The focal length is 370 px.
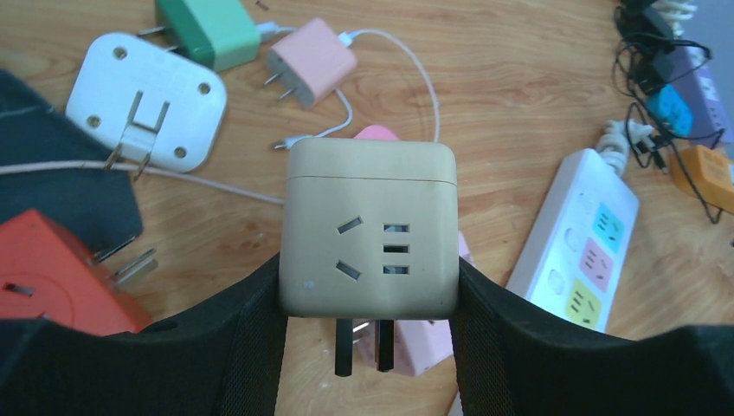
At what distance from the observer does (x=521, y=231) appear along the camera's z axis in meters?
0.314

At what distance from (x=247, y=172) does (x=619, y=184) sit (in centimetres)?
32.6

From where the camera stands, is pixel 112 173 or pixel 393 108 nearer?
pixel 112 173

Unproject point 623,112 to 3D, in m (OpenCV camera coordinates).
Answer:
(0.301, -0.120, 0.445)

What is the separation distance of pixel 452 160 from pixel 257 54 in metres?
0.184

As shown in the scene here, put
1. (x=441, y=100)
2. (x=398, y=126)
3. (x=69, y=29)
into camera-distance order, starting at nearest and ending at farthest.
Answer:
(x=69, y=29), (x=398, y=126), (x=441, y=100)

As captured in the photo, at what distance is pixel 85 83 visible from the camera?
17.7cm

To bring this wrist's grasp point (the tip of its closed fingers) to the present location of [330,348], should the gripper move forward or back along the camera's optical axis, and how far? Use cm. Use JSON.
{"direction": "forward", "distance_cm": 6.9}

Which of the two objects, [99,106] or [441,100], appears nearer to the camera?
[99,106]

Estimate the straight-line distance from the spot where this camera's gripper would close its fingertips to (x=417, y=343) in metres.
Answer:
0.057

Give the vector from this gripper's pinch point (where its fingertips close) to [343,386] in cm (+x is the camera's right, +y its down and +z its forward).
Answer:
(-1.7, 8.2, 6.7)

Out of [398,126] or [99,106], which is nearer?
[99,106]

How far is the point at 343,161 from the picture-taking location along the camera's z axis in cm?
11.4

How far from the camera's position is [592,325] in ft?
0.912

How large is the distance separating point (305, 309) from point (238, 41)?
17.7 cm

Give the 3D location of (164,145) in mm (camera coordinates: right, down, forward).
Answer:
(-108, -34, 191)

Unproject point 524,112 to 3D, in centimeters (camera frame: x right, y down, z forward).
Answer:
(14.5, -9.6, 35.9)

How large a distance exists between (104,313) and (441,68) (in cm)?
29.4

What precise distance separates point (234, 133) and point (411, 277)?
6.48 inches

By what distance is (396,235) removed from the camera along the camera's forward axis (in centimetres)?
11.1

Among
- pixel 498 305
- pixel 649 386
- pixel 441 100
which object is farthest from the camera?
pixel 441 100

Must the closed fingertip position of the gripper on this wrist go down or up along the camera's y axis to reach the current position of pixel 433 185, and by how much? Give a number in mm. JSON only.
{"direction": "up", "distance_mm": 26}

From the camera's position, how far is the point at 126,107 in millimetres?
183

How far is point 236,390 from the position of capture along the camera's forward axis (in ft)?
0.281

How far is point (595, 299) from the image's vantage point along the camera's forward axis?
288 millimetres

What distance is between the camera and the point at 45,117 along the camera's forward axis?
17.4cm

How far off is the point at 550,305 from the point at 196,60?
0.276 meters
